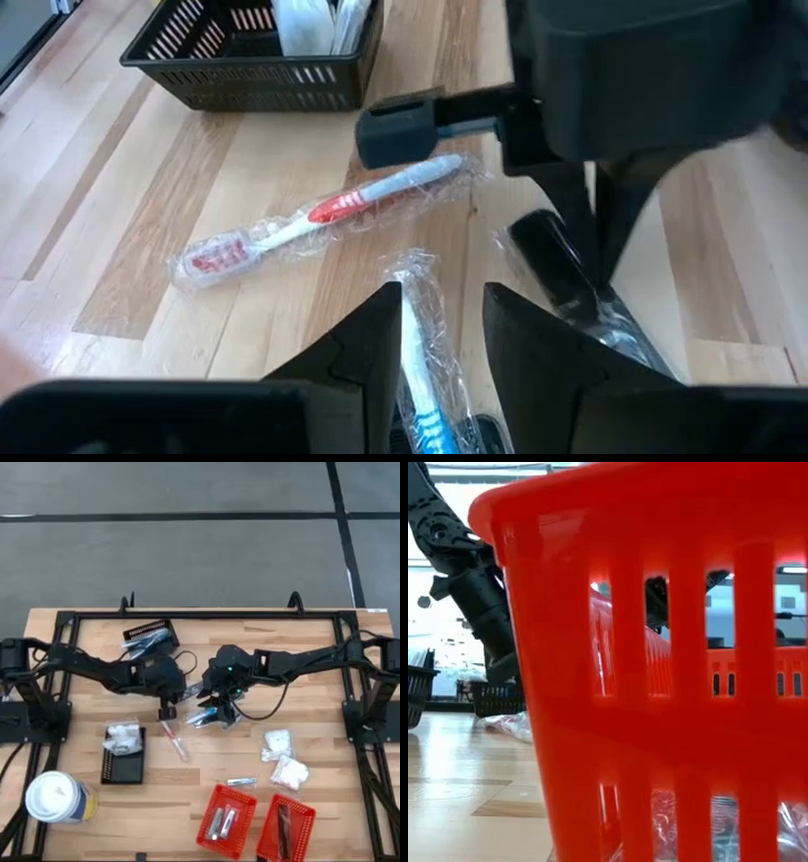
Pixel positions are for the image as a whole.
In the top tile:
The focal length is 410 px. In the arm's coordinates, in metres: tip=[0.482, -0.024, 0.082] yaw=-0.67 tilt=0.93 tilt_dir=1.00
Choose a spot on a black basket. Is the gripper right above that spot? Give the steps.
Black basket: pixel (258, 63)
Where the gripper would land: (452, 373)
Error right in the picture ≈ -0.102 m
Error up in the picture ≈ 0.162 m
Picture right, in the arm's axes = (cos(yaw), sin(yaw)) = (cos(-0.67), sin(-0.67)) = (0.784, -0.621)
Picture up, in the arm's axes = (-sin(yaw), cos(yaw)) = (0.621, 0.784)
Move = error right * picture right + error up * picture up = -0.102 * (0.784, -0.621) + 0.162 * (0.621, 0.784) = (0.021, 0.190) m
New position = tip + move = (0.482, -0.024) + (0.021, 0.190) = (0.503, 0.166) m
Length of the move = sqrt(0.021^2 + 0.190^2) = 0.191 m
Lined up (within 0.02 m)? 0.191 >= 0.02, so no
